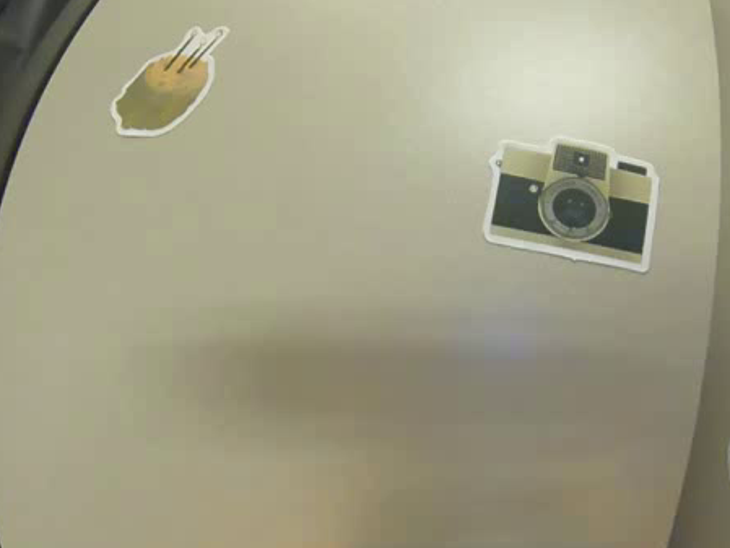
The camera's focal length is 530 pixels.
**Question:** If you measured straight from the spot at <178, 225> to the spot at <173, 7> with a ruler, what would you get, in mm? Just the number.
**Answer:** 85

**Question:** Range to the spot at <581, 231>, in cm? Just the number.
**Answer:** 13

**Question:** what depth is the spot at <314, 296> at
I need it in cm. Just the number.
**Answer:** 13

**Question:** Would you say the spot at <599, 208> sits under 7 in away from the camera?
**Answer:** Yes

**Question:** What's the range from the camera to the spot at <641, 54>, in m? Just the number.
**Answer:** 0.14

